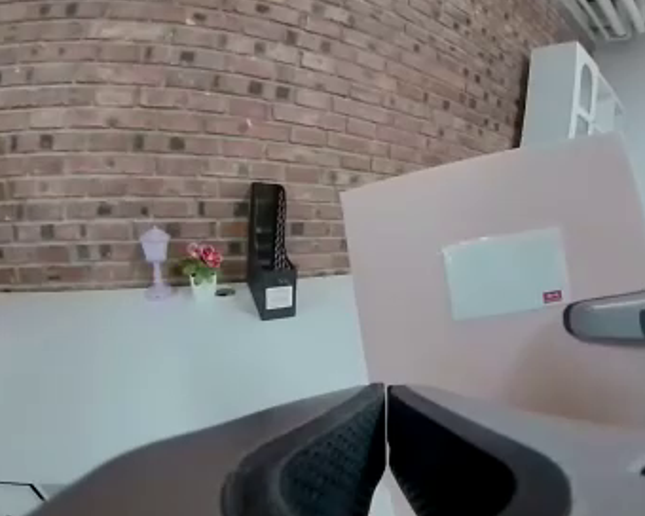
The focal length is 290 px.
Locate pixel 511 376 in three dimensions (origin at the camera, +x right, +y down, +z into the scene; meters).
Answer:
(0.133, 0.089, 0.171)

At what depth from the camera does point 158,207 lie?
2.482 feet

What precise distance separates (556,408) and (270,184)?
2.660 ft

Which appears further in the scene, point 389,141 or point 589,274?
point 389,141

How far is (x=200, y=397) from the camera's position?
453 mm

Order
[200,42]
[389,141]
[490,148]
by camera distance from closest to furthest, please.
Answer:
[200,42] < [389,141] < [490,148]

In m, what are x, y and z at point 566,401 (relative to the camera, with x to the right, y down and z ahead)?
(0.168, 0.106, 0.146)

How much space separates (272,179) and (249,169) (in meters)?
0.073

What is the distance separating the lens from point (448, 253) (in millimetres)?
200

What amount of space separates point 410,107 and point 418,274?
3.132 ft

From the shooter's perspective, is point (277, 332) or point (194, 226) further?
point (194, 226)

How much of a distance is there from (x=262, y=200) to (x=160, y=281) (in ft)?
1.176

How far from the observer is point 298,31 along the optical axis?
2.386 ft

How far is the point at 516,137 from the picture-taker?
1207 millimetres

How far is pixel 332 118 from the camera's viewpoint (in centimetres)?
85.7

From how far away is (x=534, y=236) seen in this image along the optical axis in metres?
0.169

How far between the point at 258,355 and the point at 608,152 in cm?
61.5

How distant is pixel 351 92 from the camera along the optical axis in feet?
2.781

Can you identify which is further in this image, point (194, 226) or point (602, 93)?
point (602, 93)

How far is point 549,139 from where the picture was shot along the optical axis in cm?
100.2

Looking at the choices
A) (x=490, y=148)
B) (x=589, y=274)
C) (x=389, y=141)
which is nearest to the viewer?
(x=589, y=274)

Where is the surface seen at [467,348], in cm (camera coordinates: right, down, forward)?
(10.5, 6.8, 18.9)

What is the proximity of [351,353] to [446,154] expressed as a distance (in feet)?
2.981
